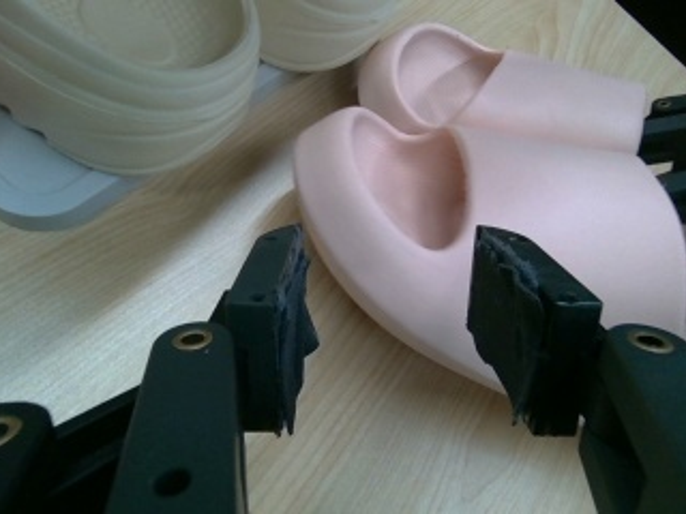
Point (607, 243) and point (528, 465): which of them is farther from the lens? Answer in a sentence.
Between point (607, 243) and point (528, 465), the more distant from the lens is point (528, 465).
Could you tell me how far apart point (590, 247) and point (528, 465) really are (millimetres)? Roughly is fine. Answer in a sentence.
distance from point (590, 247) to point (528, 465) is roughly 108 millimeters
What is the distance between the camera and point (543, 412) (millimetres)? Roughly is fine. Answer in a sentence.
The depth at point (543, 412) is 79 millimeters.
